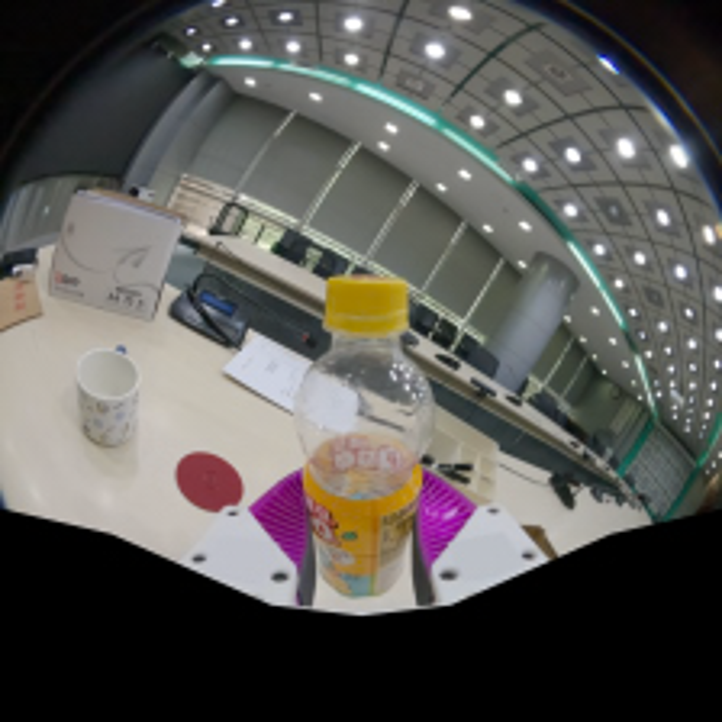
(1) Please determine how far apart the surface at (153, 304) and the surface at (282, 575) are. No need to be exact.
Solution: Roughly 596 millimetres.
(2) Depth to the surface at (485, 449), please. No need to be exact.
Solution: Roughly 608 millimetres.
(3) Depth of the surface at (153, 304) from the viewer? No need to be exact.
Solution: Roughly 458 millimetres.
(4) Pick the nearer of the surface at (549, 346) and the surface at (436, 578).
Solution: The surface at (436, 578).
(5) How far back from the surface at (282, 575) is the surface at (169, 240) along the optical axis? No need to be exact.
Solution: Roughly 343 millimetres.
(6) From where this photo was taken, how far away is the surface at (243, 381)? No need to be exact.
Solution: Roughly 502 millimetres.
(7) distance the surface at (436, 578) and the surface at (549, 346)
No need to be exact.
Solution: Roughly 7885 millimetres.
